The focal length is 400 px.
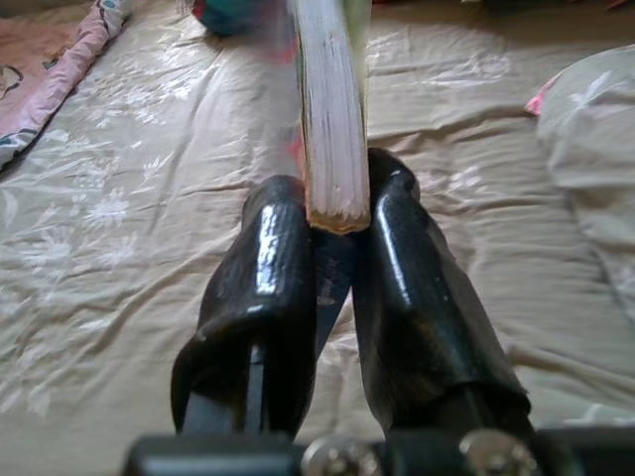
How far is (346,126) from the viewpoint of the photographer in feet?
0.23

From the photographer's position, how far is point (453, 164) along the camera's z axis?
553mm

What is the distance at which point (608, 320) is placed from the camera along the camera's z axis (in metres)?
0.38

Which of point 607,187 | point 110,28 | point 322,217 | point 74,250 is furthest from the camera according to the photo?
point 110,28

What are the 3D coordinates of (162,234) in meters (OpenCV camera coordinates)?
(-0.220, -0.001, 0.577)

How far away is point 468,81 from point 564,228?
31.9cm

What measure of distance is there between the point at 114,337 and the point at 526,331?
0.46 m

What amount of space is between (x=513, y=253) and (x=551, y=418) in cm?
18.0

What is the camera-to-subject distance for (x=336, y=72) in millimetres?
70

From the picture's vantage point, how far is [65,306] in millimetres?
523

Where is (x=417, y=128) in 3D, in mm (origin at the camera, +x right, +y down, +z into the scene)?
(160, -164, 607)

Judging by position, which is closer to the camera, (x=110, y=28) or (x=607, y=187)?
(x=607, y=187)

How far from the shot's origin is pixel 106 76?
937 millimetres

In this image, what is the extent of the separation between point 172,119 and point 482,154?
22.32 inches

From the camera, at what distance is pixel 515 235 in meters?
0.46

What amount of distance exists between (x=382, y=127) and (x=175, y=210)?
1.142ft

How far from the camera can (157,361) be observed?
44.8 cm

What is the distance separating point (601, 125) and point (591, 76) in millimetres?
76

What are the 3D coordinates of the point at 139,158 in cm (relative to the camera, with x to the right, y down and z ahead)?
(-31.2, -13.8, 71.0)

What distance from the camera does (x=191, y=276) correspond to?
0.52 metres

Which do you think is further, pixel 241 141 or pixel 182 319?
pixel 241 141

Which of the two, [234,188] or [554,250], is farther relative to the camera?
[234,188]

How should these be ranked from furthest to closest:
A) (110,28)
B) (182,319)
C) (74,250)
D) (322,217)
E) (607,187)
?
(110,28) > (74,250) > (182,319) > (607,187) > (322,217)
